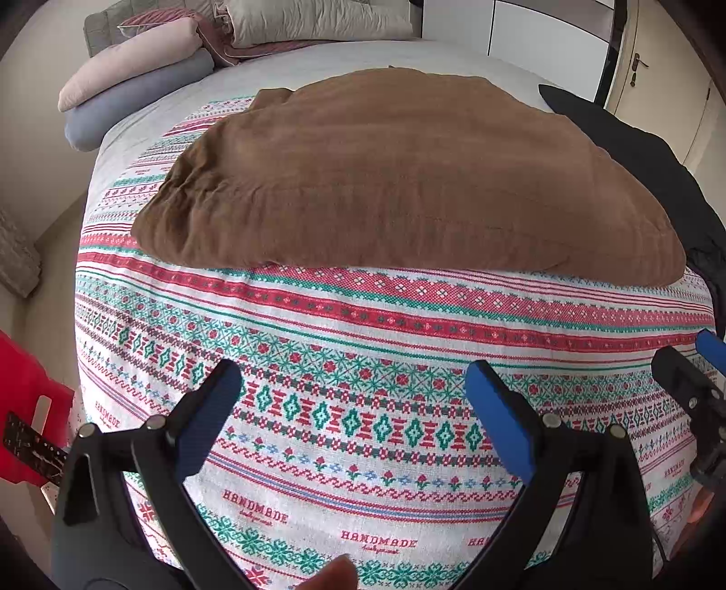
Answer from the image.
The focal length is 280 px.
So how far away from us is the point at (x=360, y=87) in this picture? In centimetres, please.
About 31.6 cm
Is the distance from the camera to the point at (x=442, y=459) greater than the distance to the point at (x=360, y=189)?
Nope
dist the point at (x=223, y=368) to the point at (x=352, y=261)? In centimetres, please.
About 13.3 cm
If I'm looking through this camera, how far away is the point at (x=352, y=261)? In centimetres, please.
About 20.8 cm
